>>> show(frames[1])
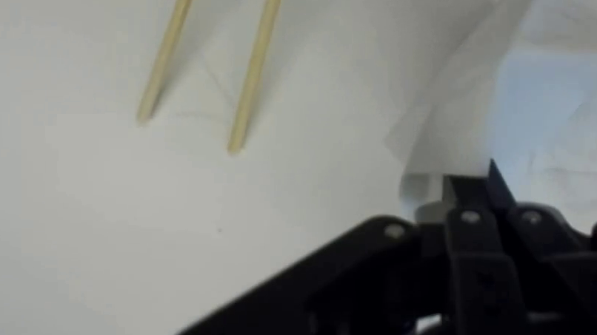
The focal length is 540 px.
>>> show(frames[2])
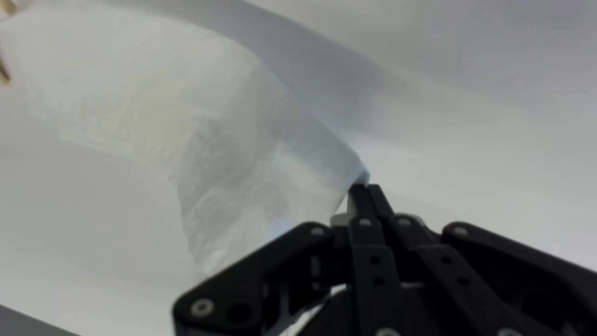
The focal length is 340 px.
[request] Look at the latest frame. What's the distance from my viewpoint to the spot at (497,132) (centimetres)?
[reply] That's 19.6 cm.
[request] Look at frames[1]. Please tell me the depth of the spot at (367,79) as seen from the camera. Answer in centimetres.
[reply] I'd estimate 23.1 cm.
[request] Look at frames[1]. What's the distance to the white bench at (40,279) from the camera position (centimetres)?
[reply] I'd say 26.7 cm.
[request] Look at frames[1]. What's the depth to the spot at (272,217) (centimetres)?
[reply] Close to 24.6 cm.
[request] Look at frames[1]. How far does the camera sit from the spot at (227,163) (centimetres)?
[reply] 24.6 cm.
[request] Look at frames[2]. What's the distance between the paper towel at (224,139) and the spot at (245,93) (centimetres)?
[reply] approx 3.1 cm
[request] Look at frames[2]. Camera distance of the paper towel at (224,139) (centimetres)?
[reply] Roughly 19.7 cm.
